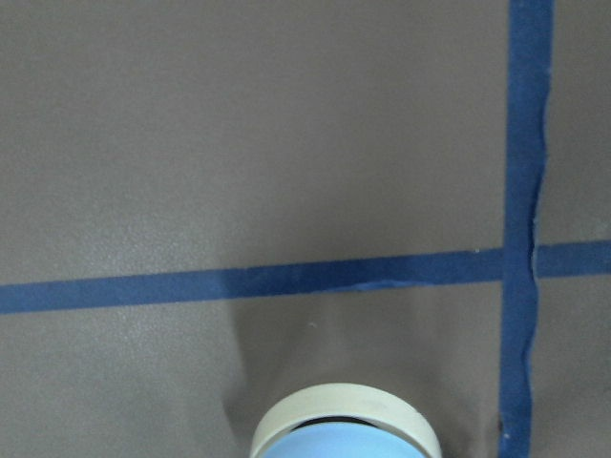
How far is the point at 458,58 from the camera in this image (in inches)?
4.71

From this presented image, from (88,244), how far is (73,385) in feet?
0.189

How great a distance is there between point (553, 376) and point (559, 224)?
0.174 ft

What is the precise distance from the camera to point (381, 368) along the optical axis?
0.153 meters

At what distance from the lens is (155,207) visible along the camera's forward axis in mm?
142

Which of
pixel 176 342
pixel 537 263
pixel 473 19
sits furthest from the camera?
pixel 176 342

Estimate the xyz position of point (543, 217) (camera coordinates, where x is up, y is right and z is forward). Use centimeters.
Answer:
(0.4, 7.1, 13.2)

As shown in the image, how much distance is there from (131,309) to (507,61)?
0.141m

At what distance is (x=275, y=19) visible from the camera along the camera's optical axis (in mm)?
121

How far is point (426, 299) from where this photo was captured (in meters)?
0.143

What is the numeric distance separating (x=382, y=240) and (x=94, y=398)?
122mm

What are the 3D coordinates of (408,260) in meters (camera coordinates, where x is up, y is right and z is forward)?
(-0.009, 0.032, 0.139)

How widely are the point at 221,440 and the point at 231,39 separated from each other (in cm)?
13.9

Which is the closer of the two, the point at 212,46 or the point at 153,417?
the point at 212,46

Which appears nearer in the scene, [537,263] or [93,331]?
[537,263]

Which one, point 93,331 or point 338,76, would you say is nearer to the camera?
point 338,76

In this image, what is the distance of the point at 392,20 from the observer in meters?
0.118

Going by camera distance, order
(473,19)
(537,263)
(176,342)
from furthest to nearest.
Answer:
1. (176,342)
2. (537,263)
3. (473,19)

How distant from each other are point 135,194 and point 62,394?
86 millimetres

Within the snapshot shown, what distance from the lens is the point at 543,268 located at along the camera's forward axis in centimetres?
13.7

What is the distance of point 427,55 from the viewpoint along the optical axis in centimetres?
12.0

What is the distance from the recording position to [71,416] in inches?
6.68

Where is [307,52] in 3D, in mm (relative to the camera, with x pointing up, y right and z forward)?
(50, 1, 123)
